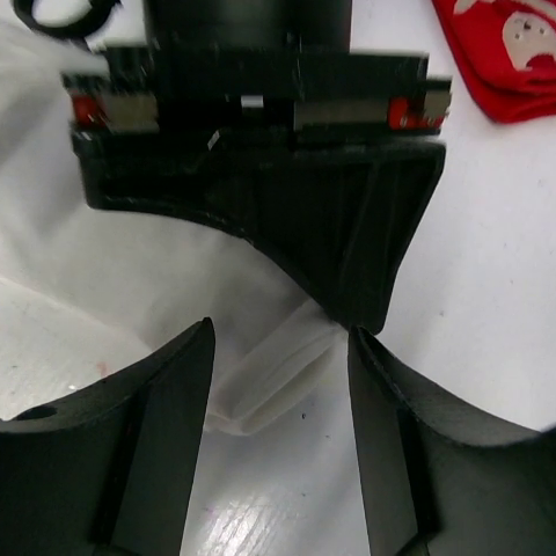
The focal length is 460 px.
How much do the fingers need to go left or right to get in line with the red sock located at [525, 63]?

right: 12.8 centimetres

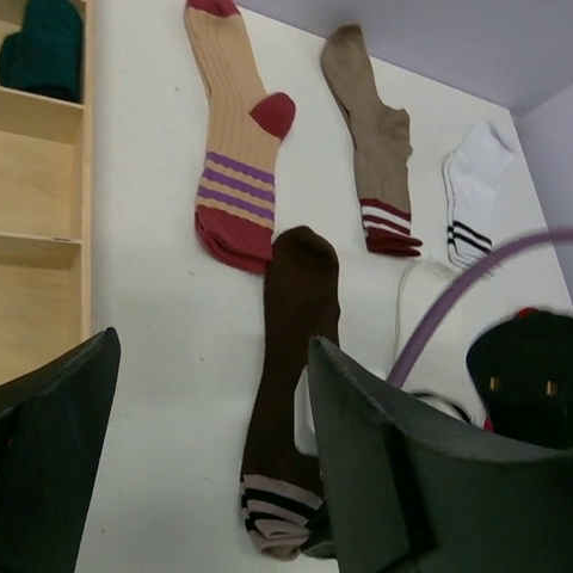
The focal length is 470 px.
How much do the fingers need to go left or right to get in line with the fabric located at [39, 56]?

left: 14.0 centimetres

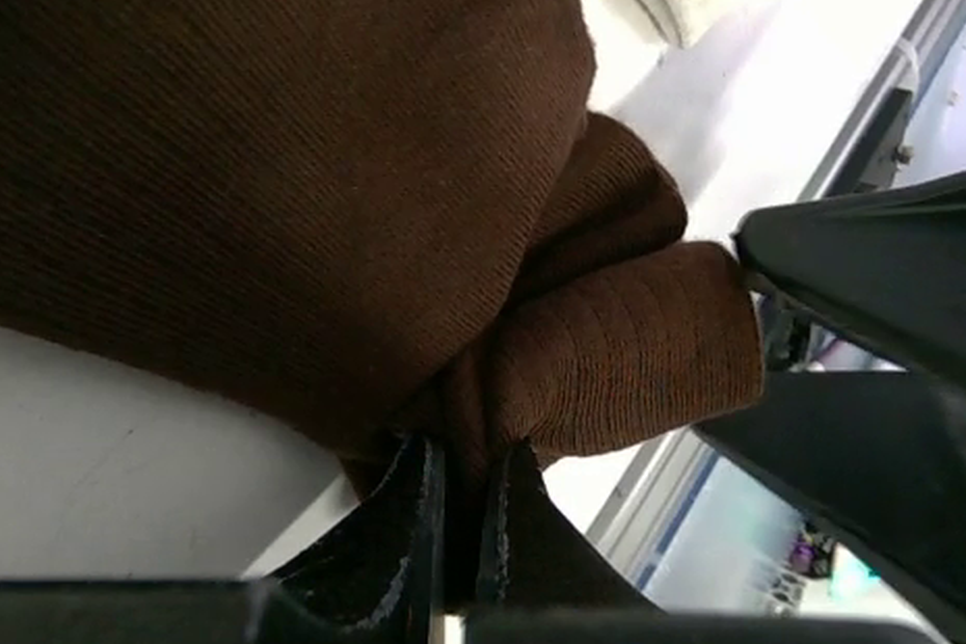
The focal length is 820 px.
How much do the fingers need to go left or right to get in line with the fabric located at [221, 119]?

left: 2.6 centimetres

